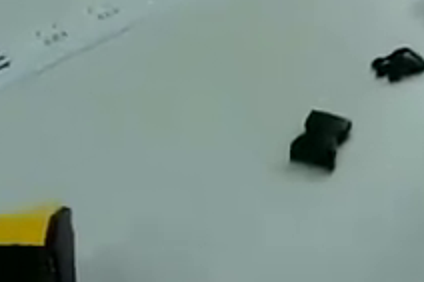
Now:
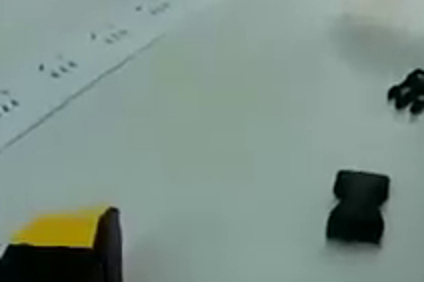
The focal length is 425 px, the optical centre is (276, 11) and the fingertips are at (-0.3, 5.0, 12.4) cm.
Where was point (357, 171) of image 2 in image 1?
[330, 115]
